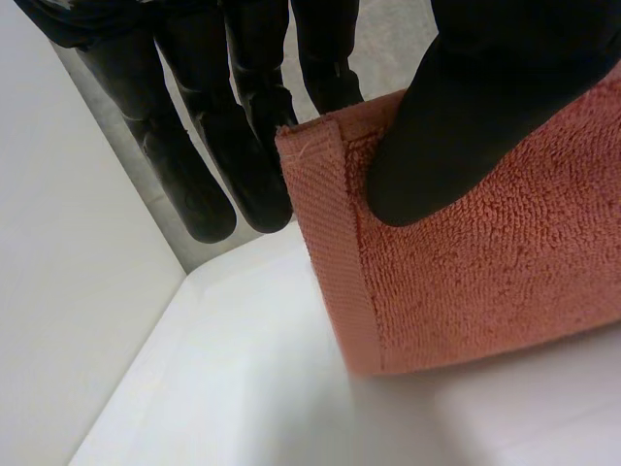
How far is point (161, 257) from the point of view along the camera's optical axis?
612 mm

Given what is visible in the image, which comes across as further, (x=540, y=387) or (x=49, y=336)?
(x=49, y=336)

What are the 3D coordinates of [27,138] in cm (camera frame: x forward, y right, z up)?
(43.4, -32.7, 11.3)

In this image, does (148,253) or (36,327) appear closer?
(36,327)

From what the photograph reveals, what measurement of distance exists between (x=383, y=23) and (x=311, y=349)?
540mm

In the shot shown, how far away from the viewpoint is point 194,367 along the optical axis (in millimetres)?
347

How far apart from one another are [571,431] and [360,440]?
0.094 meters

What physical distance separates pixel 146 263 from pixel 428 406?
0.475 m

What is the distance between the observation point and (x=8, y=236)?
0.347 meters

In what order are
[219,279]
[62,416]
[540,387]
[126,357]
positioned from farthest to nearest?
1. [219,279]
2. [126,357]
3. [62,416]
4. [540,387]

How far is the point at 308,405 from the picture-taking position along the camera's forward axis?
23.6 cm

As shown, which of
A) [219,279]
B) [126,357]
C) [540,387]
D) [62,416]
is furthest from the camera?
[219,279]

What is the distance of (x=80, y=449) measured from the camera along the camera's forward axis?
1.011 ft

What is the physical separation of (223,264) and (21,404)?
35.1cm

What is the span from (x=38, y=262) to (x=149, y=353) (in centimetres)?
14.6

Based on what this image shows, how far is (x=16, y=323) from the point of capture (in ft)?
1.032

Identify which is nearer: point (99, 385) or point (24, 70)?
point (99, 385)

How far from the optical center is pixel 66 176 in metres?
0.470

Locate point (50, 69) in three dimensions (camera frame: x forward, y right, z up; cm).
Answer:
(54.4, -37.6, 24.1)

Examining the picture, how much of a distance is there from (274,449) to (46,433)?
0.675ft

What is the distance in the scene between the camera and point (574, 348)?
19.2 cm

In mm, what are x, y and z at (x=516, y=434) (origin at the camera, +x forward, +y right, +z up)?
(163, 89, -86)

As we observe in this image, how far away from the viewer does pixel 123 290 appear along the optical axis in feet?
1.565
